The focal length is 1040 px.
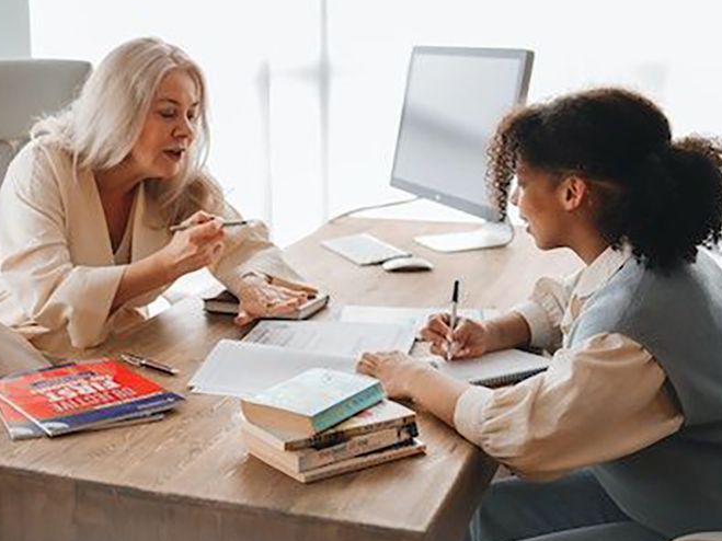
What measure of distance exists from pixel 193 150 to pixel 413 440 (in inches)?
42.7

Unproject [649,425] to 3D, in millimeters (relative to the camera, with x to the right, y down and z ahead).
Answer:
(362, 195, 1313)

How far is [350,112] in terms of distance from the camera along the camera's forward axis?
13.6 ft

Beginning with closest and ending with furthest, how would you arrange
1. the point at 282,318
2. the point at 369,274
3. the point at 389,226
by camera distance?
1. the point at 282,318
2. the point at 369,274
3. the point at 389,226

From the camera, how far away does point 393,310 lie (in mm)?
2002

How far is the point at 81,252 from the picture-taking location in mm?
2060

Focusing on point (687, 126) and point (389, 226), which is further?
point (687, 126)

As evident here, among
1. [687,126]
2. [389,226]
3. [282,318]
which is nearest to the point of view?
[282,318]

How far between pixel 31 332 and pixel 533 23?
2400 mm

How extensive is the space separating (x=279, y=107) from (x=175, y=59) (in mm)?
2114

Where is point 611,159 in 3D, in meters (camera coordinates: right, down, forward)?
(0.34, -0.15, 1.41)

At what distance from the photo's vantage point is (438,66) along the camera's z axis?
2652 mm

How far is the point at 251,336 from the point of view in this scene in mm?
1822

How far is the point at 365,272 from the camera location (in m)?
2.32

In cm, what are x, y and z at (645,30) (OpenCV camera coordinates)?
(100, -84, 364)

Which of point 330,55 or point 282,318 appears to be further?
point 330,55

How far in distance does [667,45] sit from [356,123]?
121cm

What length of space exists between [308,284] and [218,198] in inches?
12.0

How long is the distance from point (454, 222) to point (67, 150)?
1.14m

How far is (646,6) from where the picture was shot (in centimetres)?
363

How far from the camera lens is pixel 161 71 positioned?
2091 millimetres

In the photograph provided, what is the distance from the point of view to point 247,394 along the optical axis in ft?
5.00
